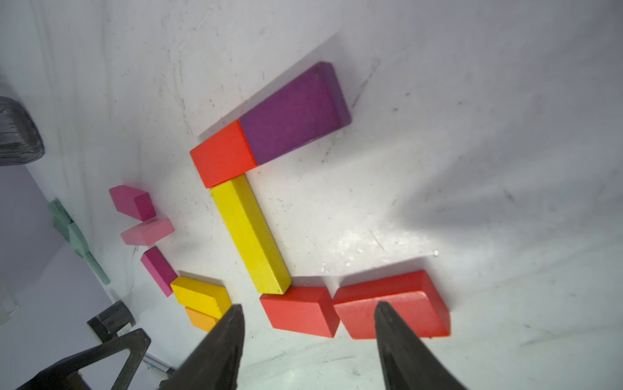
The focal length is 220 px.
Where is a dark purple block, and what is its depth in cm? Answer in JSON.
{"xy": [303, 111], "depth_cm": 10.7}
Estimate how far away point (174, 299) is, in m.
0.330
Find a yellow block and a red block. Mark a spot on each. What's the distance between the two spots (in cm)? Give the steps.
Yellow block: pixel (232, 194), depth ~ 15.4 cm
Red block: pixel (301, 310), depth ~ 16.1 cm
Difference in the image plane ~ 9.4 cm
Depth difference = 16.1 - 15.4 = 0.7 cm
Distance = sqrt(difference in the image plane**2 + depth difference**2) = sqrt(9.4**2 + 0.7**2) = 9.4 cm
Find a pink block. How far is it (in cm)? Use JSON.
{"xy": [130, 199], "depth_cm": 24.0}
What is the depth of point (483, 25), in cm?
7.8
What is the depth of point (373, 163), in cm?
11.4
